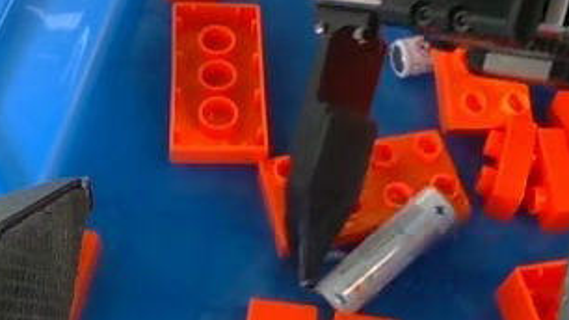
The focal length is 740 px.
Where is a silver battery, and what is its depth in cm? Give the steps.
Position in the image: (426, 218)
Endpoints: (331, 303), (445, 200)
Apparent size = sqrt((445 - 331)^2 + (303 - 200)^2) = 154 px
Real size: about 4.4 cm
Depth = focal length * real size / apparent size = 740 * 4.4 / 154 = 21.1 cm
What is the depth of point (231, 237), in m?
0.216
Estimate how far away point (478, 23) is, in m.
0.156
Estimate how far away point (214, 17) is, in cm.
24.7
